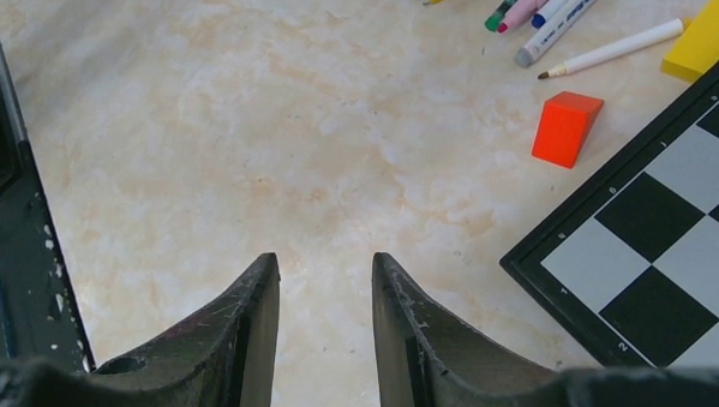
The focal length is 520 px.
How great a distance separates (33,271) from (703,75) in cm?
50.7

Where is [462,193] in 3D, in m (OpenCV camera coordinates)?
(0.064, -0.006, 0.326)

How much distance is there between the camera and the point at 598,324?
0.830 ft

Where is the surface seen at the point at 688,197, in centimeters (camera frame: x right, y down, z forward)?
(16.2, -0.3, 26.0)

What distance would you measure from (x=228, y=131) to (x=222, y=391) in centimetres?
37.0

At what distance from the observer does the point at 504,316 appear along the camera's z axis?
29.0 cm

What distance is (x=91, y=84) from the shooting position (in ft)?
1.677

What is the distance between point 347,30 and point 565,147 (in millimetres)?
199

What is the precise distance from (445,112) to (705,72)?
0.482 feet

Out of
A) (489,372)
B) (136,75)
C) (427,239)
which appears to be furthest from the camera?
(136,75)

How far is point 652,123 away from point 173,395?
296mm

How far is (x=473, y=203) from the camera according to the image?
1.053ft

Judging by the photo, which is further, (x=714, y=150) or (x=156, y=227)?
(x=156, y=227)

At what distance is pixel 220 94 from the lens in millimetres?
438

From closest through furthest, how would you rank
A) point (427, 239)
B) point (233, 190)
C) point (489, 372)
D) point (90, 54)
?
point (489, 372), point (427, 239), point (233, 190), point (90, 54)

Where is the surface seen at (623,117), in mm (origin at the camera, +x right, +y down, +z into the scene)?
(155, -51, 308)

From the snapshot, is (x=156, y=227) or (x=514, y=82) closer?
(x=514, y=82)

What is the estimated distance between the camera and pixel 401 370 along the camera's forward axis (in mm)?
88

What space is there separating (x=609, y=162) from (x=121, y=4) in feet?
1.681

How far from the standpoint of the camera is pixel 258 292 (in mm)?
109

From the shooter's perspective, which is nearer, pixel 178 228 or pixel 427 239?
pixel 427 239

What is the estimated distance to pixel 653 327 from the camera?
9.64 inches

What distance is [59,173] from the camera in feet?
1.561
